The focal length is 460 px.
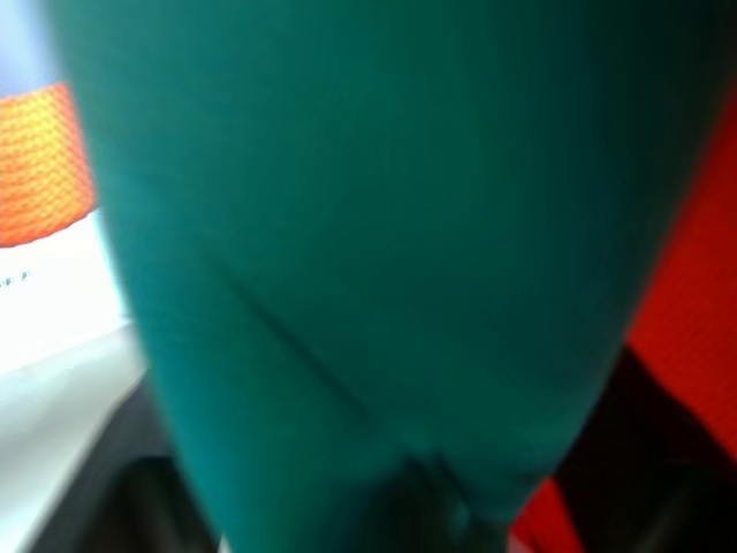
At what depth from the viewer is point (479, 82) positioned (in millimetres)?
66

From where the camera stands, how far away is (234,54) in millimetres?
66

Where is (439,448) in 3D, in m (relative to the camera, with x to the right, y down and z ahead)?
(0.011, 0.024, 0.063)

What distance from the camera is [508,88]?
6.6 cm

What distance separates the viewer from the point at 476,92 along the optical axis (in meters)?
0.067

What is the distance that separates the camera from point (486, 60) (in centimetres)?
6.5

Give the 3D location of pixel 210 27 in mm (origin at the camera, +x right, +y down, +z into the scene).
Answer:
(-19, -30, 55)

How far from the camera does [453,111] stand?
0.068 meters

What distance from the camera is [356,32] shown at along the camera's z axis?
0.068 meters

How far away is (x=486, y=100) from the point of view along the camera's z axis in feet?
0.220

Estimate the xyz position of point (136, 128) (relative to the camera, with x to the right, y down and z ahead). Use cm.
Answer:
(-2.8, -1.8, 5.6)

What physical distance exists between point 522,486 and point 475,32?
6.6 centimetres

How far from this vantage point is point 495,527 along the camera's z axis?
6.5cm
